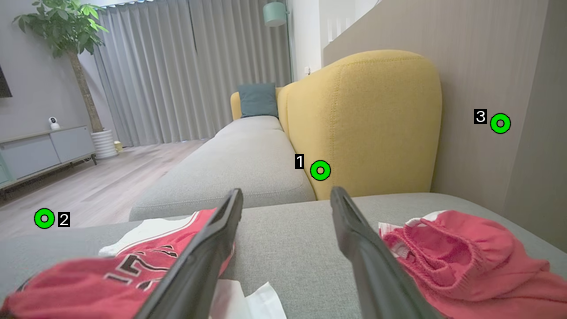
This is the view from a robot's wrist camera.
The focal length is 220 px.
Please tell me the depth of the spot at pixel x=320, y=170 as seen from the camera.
approx. 62.4 centimetres
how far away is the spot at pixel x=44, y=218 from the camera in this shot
approx. 137.3 centimetres
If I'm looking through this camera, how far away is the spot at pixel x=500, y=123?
approx. 41.4 centimetres
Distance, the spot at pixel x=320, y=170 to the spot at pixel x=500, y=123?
approx. 39.5 centimetres
